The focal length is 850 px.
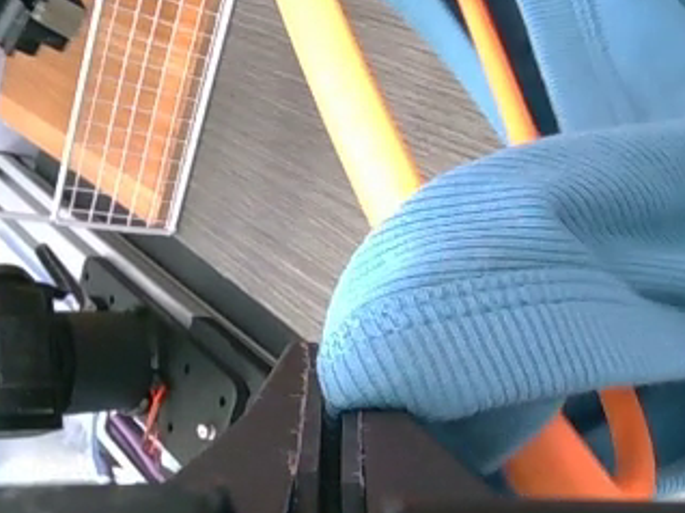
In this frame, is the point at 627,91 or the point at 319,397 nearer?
the point at 319,397

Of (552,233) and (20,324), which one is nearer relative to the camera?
(552,233)

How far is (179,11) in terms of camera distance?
0.510 m

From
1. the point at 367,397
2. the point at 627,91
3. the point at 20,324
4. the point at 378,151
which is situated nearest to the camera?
the point at 367,397

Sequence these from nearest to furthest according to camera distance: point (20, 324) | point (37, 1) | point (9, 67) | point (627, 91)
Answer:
point (37, 1) < point (627, 91) < point (20, 324) < point (9, 67)

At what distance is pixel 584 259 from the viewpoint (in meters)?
0.134

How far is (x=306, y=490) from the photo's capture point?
0.273 ft

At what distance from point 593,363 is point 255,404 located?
0.159 feet

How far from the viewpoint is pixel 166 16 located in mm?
523

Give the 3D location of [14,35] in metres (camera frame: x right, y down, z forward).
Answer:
(-0.065, -0.044, 0.168)

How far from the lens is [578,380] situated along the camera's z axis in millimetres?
117

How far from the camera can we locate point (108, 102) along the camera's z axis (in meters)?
0.559

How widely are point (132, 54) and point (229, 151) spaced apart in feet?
0.359

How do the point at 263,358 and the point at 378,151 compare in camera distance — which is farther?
the point at 263,358

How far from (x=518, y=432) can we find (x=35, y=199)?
0.638 metres

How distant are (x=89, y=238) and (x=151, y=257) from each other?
0.256 feet

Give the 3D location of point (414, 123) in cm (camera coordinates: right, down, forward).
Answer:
(3.3, -6.1, 38.7)

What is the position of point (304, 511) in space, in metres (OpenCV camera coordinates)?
(-0.003, 0.023, 0.077)

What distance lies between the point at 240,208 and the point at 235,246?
0.022 meters

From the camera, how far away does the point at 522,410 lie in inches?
4.53

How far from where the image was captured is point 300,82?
1.472 ft

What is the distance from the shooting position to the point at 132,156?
0.546 meters

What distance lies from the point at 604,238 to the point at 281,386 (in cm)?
7.3
